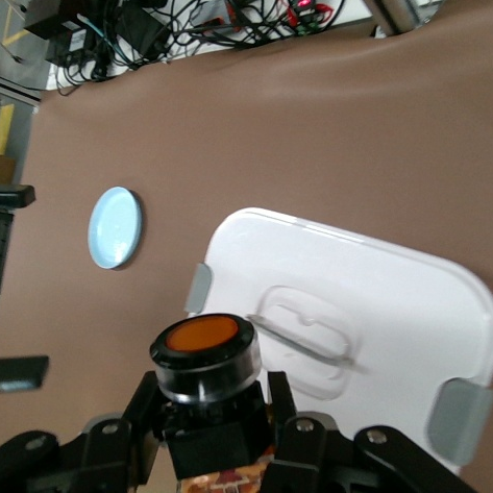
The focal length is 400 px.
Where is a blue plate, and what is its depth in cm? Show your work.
Position in the image: (116, 222)
Endpoints: (114, 188), (114, 267)
Span in pixels = 267 - 188 = 79 px
Physical span ~ 18.0 cm
Depth = focal length * physical span / span in pixels = 400 * 18.0 / 79 = 91.1 cm
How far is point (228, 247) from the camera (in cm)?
49.1
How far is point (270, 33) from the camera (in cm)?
70.5
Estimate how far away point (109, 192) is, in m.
0.921
